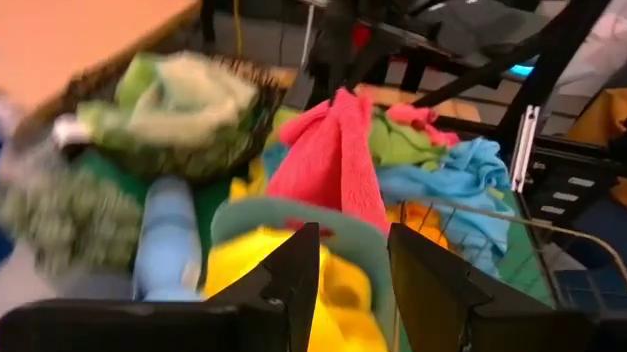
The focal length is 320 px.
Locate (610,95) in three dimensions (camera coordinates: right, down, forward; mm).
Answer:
(971, -263, 1048)

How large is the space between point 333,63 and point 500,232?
0.363m

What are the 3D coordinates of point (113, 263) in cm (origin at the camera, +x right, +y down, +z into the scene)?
(-19.1, 8.4, 30.6)

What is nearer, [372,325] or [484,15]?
[372,325]

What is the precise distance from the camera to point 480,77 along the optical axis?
1.835 ft

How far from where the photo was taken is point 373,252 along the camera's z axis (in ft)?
1.068

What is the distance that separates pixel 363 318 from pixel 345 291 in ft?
0.112

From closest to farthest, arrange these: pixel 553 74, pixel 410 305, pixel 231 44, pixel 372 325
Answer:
pixel 410 305 → pixel 372 325 → pixel 553 74 → pixel 231 44

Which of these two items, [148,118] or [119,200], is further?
[148,118]

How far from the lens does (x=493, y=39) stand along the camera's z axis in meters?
0.872

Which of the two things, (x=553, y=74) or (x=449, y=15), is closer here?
(x=553, y=74)

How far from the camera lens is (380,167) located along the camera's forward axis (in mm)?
420

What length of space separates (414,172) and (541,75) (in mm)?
321

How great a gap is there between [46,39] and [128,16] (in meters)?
0.218

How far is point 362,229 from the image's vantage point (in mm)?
325

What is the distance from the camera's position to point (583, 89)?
8.971ft

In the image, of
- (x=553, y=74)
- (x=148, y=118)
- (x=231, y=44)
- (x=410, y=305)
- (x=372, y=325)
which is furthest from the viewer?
(x=231, y=44)

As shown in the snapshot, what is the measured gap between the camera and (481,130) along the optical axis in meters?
0.656

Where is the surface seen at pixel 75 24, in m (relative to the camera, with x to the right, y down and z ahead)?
(-0.601, -0.382, 0.817)

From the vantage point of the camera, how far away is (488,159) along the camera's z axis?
16.77 inches

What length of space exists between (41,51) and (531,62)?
0.997 m

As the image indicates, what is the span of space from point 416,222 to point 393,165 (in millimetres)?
80

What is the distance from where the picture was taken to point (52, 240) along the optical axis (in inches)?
10.62
